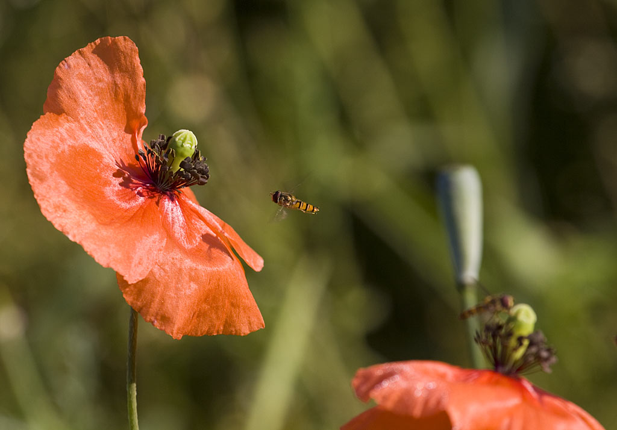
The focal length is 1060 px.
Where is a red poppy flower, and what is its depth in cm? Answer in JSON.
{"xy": [132, 202], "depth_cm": 22.2}
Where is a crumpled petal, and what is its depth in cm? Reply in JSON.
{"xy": [469, 398], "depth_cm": 19.9}
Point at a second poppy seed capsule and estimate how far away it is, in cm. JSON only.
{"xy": [521, 327], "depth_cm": 23.2}
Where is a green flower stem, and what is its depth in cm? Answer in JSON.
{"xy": [471, 322], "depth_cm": 22.7}
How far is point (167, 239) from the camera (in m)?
0.214
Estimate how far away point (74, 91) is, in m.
0.210
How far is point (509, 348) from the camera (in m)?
0.237
